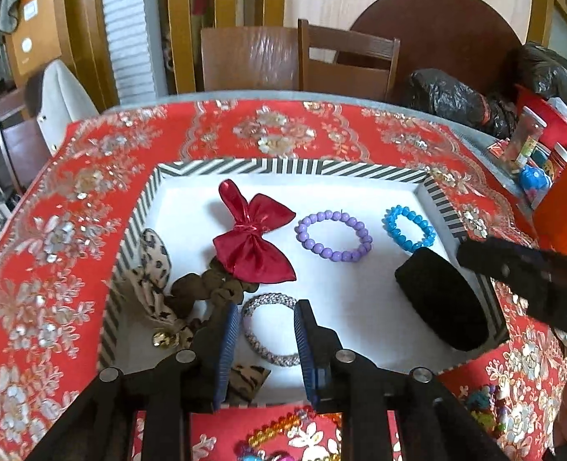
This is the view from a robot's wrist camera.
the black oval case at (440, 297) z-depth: 18.4 centimeters
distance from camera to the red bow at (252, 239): 20.4 centimeters
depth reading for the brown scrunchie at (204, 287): 18.1 centimeters
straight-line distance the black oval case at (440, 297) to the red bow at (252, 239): 16.8 centimeters
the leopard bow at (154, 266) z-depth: 16.7 centimeters
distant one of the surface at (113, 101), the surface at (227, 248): the surface at (113, 101)
